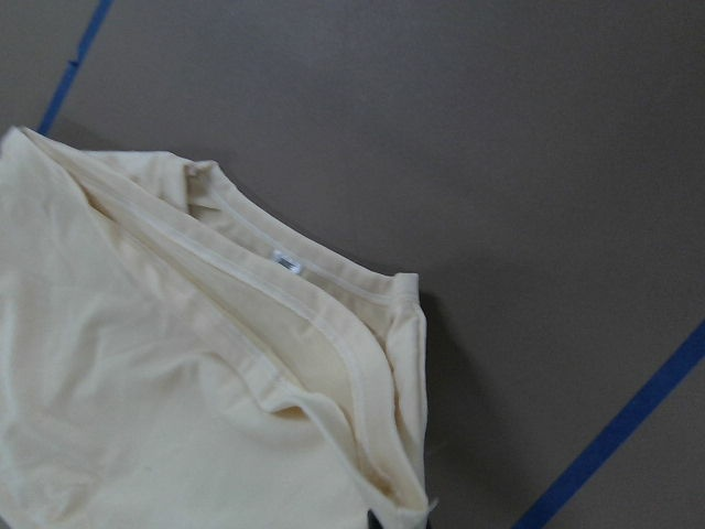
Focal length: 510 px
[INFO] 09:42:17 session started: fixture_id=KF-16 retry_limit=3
(1) What's the camera's distance to pixel 231,284? In inches, please. No need to be exact.
Solution: 11 inches
(2) What distance separates pixel 574,177 from the camera? In inches, please. No need to be exact.
Solution: 10 inches
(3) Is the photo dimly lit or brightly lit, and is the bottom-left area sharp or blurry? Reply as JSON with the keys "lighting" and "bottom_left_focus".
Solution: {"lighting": "dim", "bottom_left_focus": "blurry"}
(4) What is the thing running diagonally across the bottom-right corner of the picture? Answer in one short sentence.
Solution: It is a straight dark blue stripe on the grey surface.
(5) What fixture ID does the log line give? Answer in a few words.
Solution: KF-16
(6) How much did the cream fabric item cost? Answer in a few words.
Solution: Can't tell from the photo.
(7) quick q: pixel 74,312 farther from cam than pixel 546,311?
Solution: Yes
